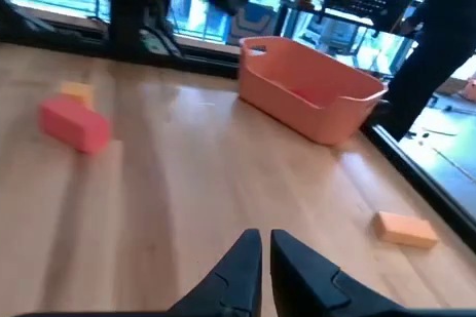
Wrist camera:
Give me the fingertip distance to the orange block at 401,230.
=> 10.7 in
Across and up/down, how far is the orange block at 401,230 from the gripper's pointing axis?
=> 6.0 in right / 4.0 in down
